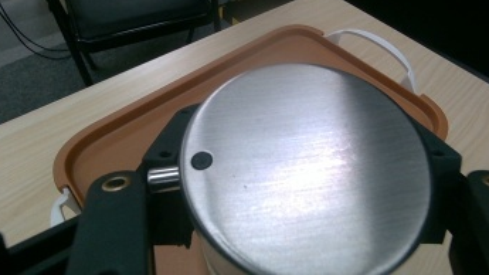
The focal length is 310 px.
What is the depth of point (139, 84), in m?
0.381
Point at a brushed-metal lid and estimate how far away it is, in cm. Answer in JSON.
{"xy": [306, 180], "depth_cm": 6.9}
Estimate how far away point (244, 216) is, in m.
0.063
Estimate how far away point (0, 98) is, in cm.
116.2
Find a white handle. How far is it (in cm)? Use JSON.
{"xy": [408, 84], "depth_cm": 25.9}
